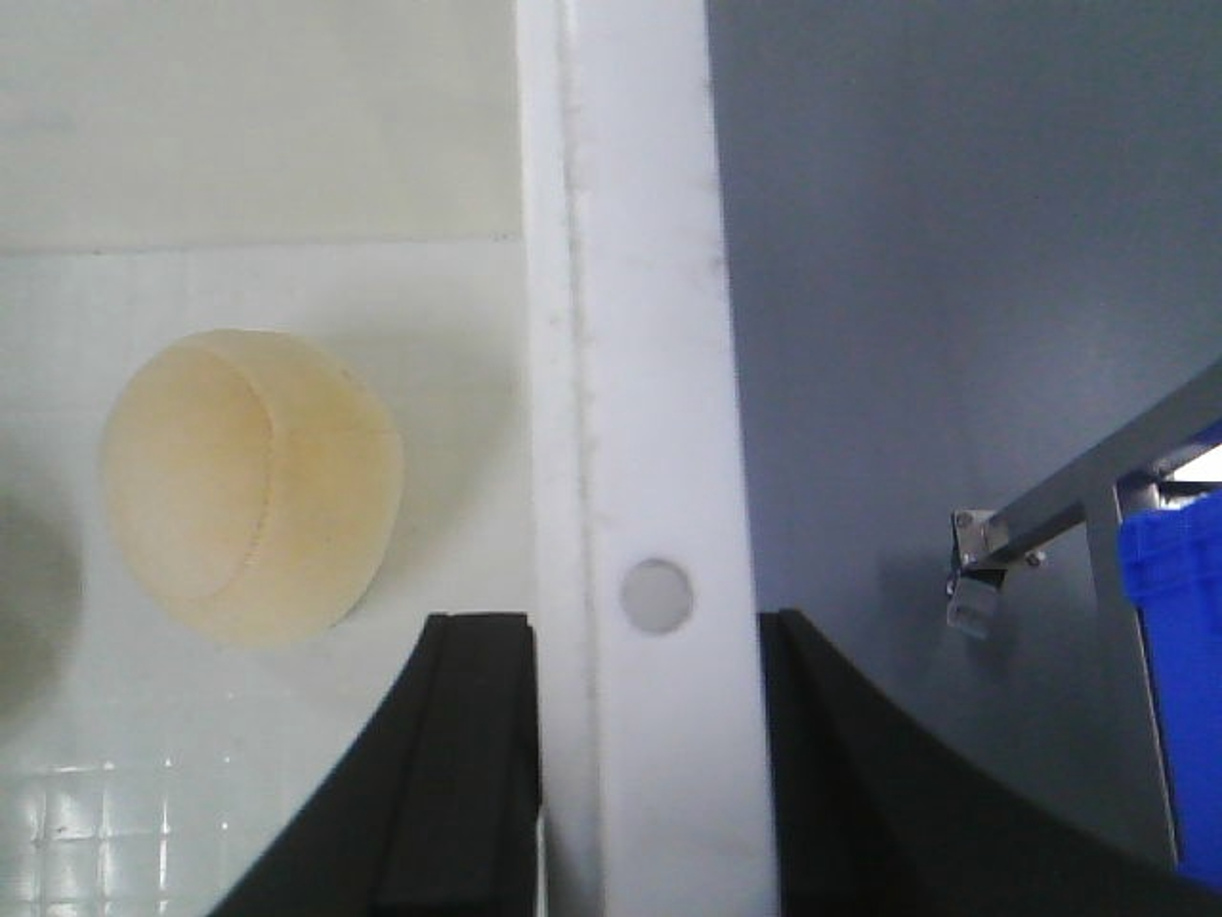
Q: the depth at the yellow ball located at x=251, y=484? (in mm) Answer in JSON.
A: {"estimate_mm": 254}
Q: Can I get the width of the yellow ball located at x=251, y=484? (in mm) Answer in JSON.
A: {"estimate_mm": 88}
